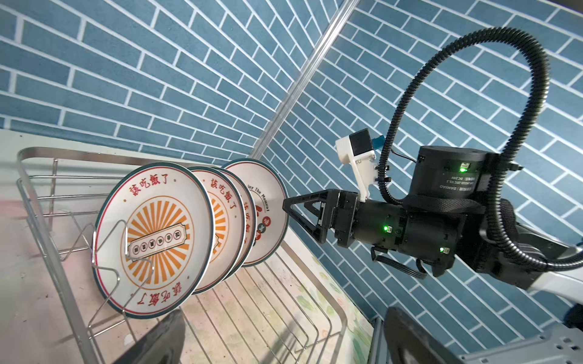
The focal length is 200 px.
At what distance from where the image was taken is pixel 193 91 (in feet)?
1.808

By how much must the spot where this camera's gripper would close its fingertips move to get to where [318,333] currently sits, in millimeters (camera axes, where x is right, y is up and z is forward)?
(77, -221, 349)

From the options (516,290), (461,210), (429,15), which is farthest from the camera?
(429,15)

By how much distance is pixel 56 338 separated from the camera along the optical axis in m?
0.217

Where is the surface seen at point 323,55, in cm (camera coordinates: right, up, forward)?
(14.5, 49.2, 74.7)

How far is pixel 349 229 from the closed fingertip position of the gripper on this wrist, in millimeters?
178

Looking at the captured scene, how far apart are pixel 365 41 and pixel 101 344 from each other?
926 millimetres

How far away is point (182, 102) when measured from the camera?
0.550 meters

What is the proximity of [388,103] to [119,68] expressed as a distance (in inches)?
28.10

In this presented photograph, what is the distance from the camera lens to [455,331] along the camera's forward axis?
22.98 inches

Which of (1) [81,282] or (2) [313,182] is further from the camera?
(2) [313,182]

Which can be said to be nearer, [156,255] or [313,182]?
[156,255]

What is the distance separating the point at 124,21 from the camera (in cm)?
37.9

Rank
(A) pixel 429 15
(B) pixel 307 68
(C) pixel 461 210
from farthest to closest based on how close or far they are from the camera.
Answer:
(B) pixel 307 68 → (A) pixel 429 15 → (C) pixel 461 210

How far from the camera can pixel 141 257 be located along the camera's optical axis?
0.270 m

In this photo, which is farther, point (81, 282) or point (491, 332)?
point (491, 332)

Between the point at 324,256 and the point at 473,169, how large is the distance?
2.037 ft

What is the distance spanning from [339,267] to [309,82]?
0.666 meters

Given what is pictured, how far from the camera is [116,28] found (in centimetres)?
37.8

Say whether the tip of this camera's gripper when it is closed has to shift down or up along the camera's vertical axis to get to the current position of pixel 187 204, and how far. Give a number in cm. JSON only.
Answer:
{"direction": "up", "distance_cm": 4.4}

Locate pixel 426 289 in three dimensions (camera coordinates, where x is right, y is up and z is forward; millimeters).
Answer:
(433, -256, 616)

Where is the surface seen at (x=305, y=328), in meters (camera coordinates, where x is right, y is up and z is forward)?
(0.046, -0.258, 0.435)

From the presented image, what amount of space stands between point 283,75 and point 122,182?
0.632 metres

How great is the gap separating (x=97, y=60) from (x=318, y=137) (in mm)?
622

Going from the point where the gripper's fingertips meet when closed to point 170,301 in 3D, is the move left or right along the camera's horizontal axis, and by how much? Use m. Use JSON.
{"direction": "left", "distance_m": 0.132}

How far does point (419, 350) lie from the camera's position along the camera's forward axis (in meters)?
0.067

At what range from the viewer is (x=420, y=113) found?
0.614 meters
